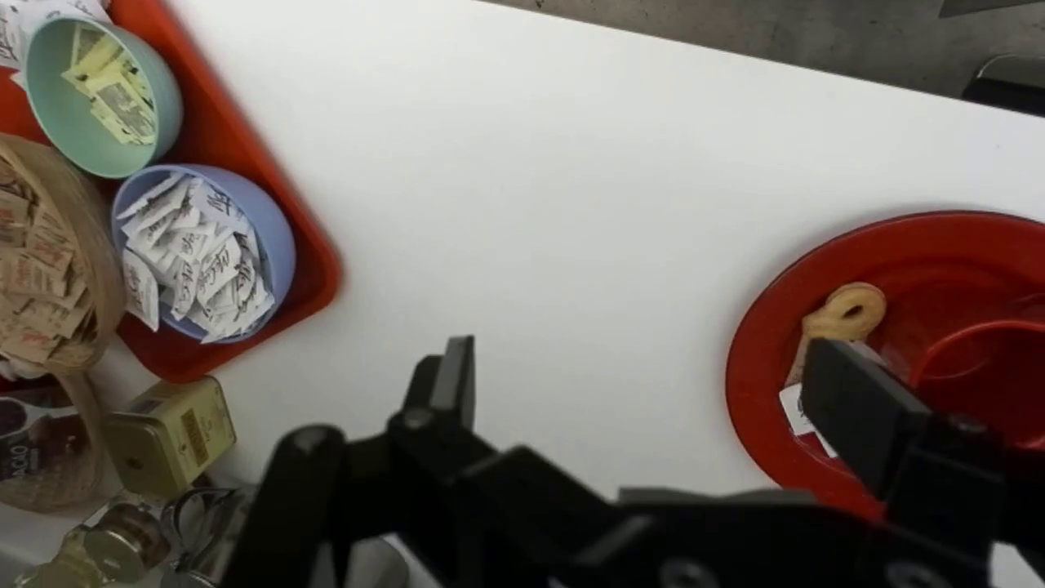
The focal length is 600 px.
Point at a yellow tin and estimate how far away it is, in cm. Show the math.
Location: (184, 437)
Opposite edges: (155, 385), (188, 487)
Apparent size = √((188 - 155)² + (487 - 385)²) = 107 px
Actual size ≈ 11.5 cm
Depth = focal length × actual size / apparent size = 600 × 11.5 / 107 = 64.5 cm
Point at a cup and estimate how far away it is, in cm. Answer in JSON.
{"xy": [971, 376], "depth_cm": 42.7}
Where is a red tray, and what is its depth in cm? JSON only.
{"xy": [273, 192], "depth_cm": 53.1}
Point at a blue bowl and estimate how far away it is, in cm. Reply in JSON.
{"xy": [273, 238], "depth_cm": 50.6}
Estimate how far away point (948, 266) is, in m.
0.409
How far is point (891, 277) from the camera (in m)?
0.421
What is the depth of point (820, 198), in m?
0.414
